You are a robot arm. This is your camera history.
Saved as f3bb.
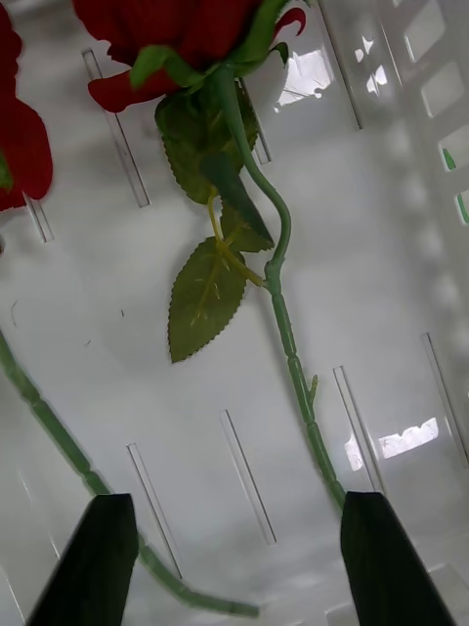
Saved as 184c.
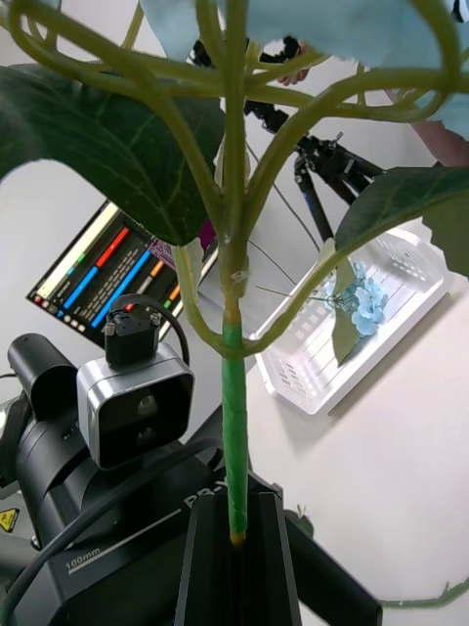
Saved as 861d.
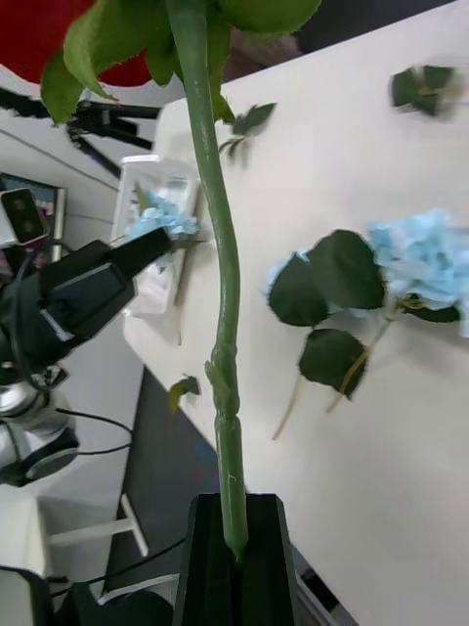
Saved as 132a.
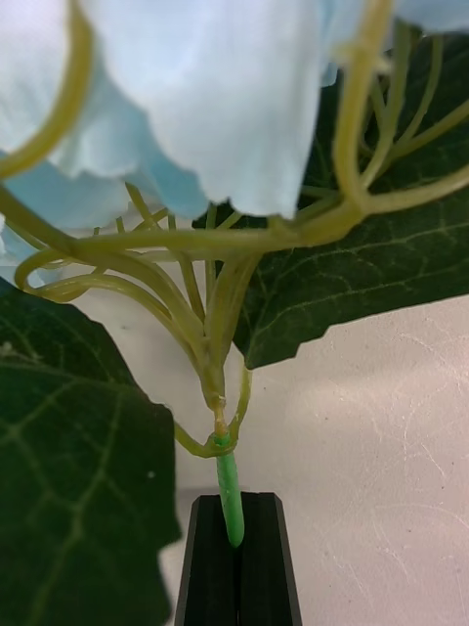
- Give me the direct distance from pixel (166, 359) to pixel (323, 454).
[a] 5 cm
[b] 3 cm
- [a] 5 cm
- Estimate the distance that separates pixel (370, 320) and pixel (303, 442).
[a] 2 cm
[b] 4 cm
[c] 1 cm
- [b] 4 cm
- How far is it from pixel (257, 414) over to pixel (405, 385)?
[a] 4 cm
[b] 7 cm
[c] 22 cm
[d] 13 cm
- [a] 4 cm
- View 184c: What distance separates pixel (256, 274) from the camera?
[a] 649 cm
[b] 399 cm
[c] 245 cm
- [c] 245 cm
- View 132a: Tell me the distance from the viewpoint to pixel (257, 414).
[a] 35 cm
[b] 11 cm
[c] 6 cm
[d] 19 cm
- [b] 11 cm
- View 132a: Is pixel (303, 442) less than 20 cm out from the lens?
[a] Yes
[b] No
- [a] Yes
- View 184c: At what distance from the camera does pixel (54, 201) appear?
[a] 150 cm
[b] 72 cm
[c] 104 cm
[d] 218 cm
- [d] 218 cm
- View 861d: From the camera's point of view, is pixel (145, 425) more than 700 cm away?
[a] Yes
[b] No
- [b] No
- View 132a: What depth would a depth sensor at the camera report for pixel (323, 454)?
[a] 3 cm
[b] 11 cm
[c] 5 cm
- [b] 11 cm
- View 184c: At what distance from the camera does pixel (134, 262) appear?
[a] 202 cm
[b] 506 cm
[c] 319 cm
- [a] 202 cm
